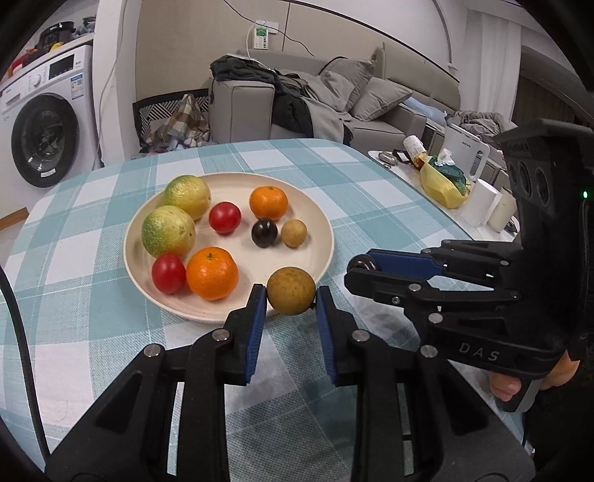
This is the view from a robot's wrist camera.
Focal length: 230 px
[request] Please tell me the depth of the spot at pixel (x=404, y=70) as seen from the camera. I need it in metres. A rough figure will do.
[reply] 1.83 m.
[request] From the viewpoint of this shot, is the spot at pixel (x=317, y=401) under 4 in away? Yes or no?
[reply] No.
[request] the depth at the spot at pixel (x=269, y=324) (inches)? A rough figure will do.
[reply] 7 in.
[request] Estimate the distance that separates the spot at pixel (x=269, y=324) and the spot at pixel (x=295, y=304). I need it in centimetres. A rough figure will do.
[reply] 8 cm.
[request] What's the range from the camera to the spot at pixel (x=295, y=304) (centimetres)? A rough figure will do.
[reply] 12 cm.
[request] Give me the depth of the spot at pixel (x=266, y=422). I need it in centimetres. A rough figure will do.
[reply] 12 cm.
